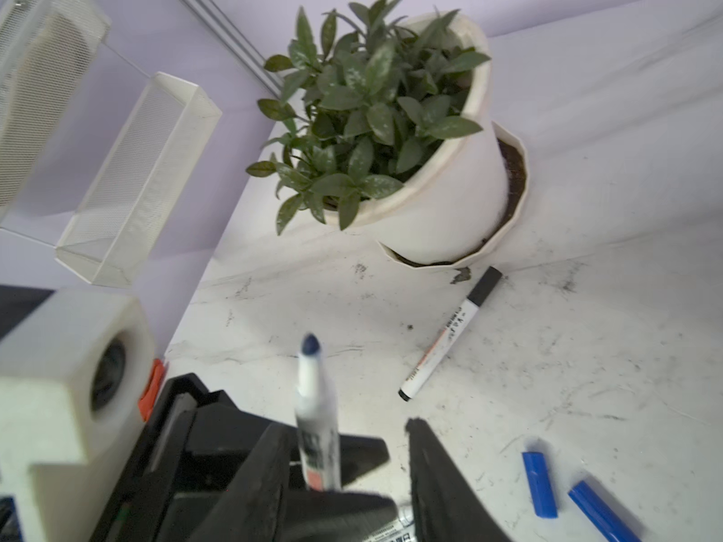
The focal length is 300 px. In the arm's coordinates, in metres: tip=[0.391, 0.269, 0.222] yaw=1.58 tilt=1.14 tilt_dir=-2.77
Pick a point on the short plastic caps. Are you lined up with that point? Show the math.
Short plastic caps: at (539, 483)
Where the gripper would land if lowered vertically: (340, 436)
Offset right in the picture ≈ 0.021 m
Offset up in the picture ≈ -0.019 m
Picture right, in the arm's axes = (cos(yaw), sin(yaw)) = (cos(1.58), sin(1.58)) = (-0.009, 1.000)
Picture up, in the arm's axes = (-sin(yaw), cos(yaw)) = (-1.000, -0.009)
Move = offset right × picture right + offset up × picture up = 0.021 × (-0.009, 1.000) + (-0.019) × (-1.000, -0.009) = (0.019, 0.021) m
Target = tip + move = (0.391, 0.269) + (0.019, 0.021) = (0.410, 0.290) m
Length of the move = √(0.019² + 0.021²) = 0.028 m
Lined up (within 0.02 m)? 0.028 ≥ 0.02, so no
